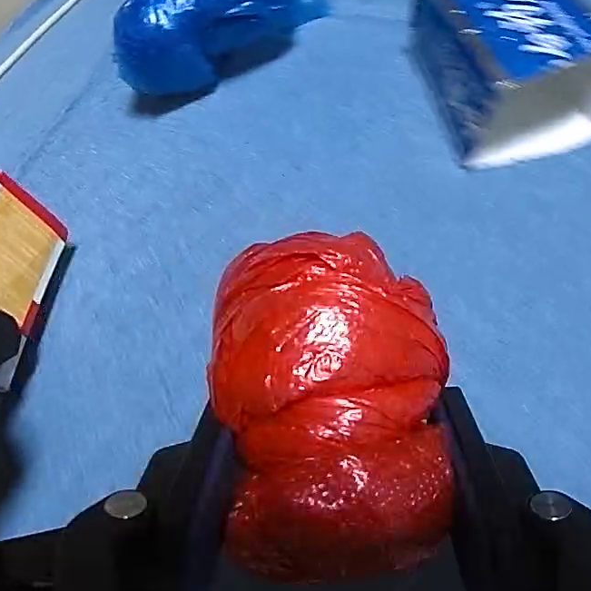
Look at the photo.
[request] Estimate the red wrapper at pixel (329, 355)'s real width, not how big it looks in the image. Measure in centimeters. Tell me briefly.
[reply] The red wrapper at pixel (329, 355) is roughly 4.1 cm across.
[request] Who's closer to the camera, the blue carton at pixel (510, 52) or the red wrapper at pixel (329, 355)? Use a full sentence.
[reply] Of the two, the blue carton at pixel (510, 52) and the red wrapper at pixel (329, 355), the one nearest the camera is the red wrapper.
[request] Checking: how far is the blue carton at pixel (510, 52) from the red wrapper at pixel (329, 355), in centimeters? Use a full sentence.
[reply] The distance of the blue carton at pixel (510, 52) from the red wrapper at pixel (329, 355) is about 13.0 cm.
